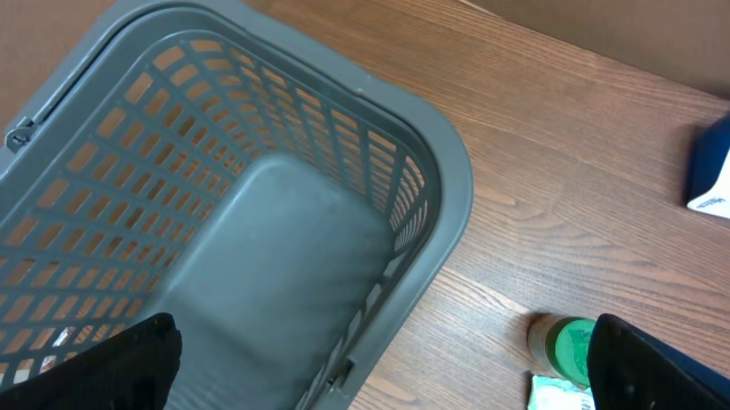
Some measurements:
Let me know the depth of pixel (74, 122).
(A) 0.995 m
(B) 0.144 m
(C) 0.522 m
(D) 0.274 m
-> (D)
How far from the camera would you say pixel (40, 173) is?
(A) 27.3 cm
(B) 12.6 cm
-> (A)
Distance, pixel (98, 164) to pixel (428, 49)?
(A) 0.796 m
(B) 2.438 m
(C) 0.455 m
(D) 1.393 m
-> (C)
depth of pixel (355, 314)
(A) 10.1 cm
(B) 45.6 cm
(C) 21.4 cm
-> (B)
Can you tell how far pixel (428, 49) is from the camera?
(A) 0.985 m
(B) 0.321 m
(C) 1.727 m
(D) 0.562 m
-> (D)
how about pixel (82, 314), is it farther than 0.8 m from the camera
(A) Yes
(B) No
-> (B)
